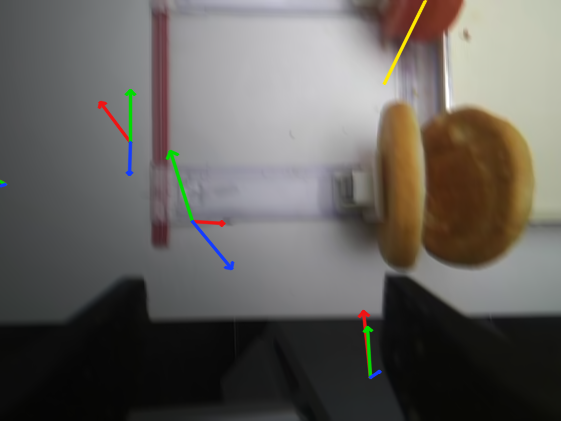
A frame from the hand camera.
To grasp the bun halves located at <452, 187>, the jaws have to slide right.
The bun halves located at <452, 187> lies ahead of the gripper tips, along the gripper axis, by 14 centimeters.
